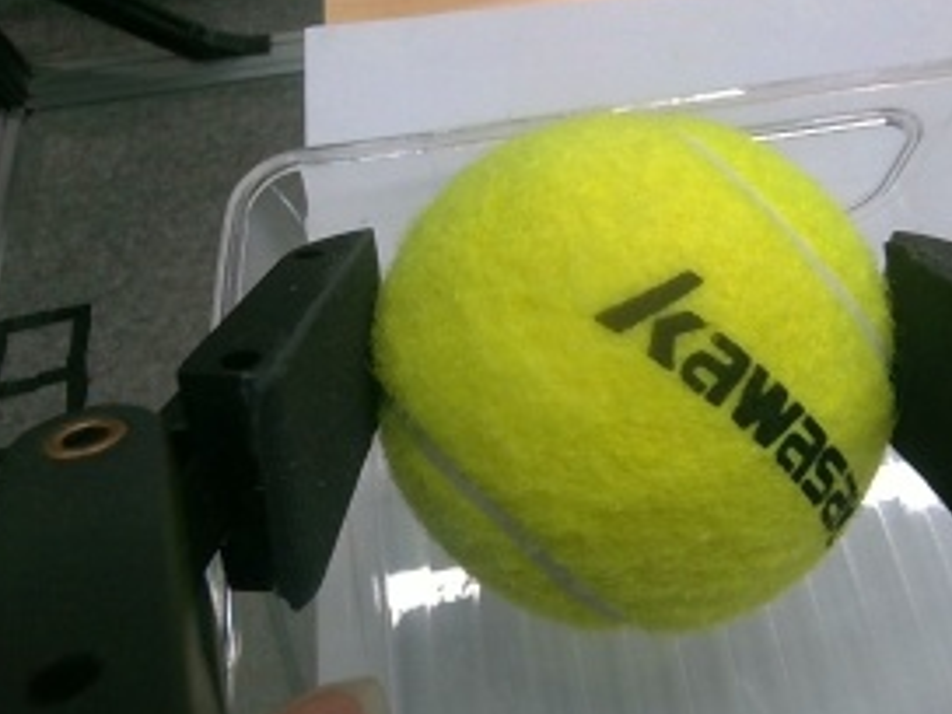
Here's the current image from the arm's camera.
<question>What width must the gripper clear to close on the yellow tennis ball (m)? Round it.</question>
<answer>The width across the yellow tennis ball works out to 0.05 m.</answer>
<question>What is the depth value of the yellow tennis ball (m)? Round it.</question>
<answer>The image puts the yellow tennis ball at a depth of 0.07 m.</answer>
